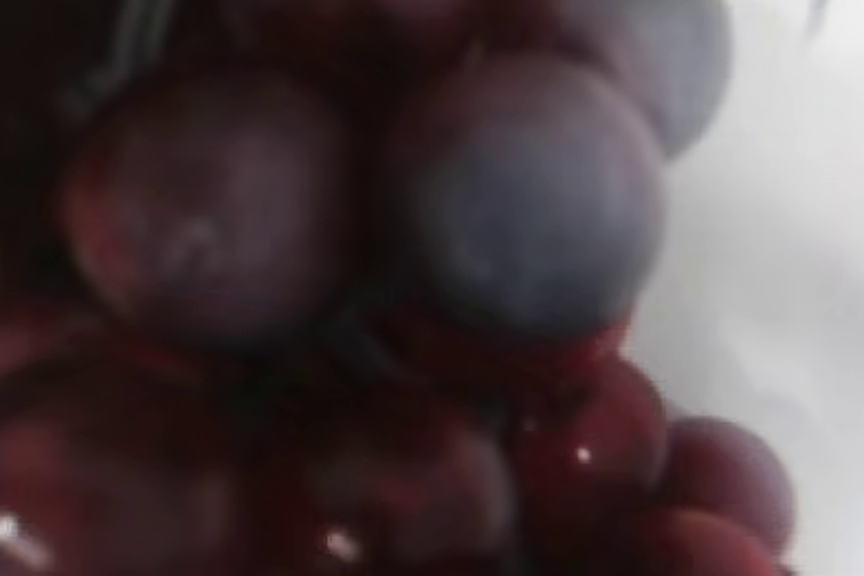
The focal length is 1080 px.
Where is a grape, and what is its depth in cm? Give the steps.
Pixel: (524, 174)
Edges: (524, 58), (524, 339)
Span in pixels = 339 - 58 = 281 px
Physical span ≈ 2.2 cm
Distance from the camera = focal length · physical span / span in pixels = 1080 · 2.2 / 281 = 8.5 cm
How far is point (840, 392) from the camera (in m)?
0.122
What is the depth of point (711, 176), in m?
0.114
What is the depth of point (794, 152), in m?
0.113
